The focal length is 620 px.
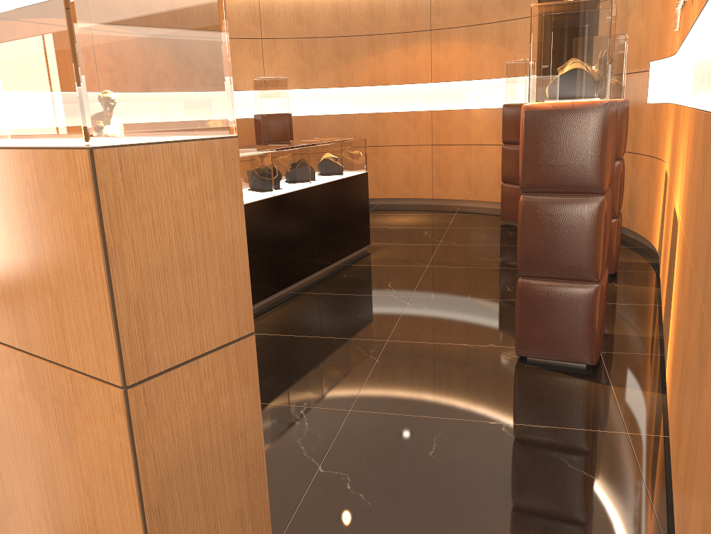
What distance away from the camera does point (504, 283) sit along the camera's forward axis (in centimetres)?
532

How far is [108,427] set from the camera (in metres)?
1.41

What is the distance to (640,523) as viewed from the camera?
88.3 inches

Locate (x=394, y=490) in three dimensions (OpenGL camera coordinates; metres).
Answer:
(0.16, -0.91, -2.50)

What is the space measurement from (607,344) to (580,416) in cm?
103

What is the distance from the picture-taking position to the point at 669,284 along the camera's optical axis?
3.48 m

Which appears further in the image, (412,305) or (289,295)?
(289,295)

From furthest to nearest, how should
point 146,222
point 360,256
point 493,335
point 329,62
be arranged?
1. point 329,62
2. point 360,256
3. point 493,335
4. point 146,222

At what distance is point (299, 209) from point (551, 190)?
254 centimetres

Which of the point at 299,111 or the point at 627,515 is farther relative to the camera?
the point at 299,111

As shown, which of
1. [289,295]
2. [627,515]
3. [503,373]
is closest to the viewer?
[627,515]

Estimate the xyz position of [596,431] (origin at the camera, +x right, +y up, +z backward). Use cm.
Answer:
(113, -77, -288)

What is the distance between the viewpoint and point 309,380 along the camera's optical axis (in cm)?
356

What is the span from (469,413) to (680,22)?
3539 millimetres

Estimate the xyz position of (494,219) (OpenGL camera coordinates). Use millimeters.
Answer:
(1880, 642, -8313)

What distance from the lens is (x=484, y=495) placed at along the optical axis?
244cm

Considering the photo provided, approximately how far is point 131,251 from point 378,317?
11.0ft

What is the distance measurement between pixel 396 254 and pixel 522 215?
3.13m

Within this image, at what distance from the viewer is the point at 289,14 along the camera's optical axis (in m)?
9.28

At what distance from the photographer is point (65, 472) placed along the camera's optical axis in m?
1.60

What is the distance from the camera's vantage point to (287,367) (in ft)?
12.3

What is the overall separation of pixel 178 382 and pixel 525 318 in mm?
2569

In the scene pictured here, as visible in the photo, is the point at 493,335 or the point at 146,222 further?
the point at 493,335
